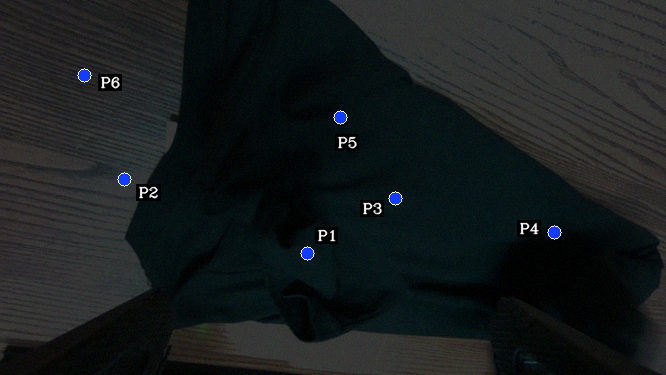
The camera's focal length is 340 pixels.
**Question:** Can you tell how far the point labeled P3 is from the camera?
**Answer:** 22.7 cm.

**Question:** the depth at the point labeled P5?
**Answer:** 19.9 cm.

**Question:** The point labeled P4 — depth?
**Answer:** 27.6 cm.

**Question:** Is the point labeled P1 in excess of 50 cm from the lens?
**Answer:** No.

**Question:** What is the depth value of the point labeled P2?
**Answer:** 21.2 cm.

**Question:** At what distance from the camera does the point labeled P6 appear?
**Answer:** 17.6 cm.

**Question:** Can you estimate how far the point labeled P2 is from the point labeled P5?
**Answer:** 14.2 cm.

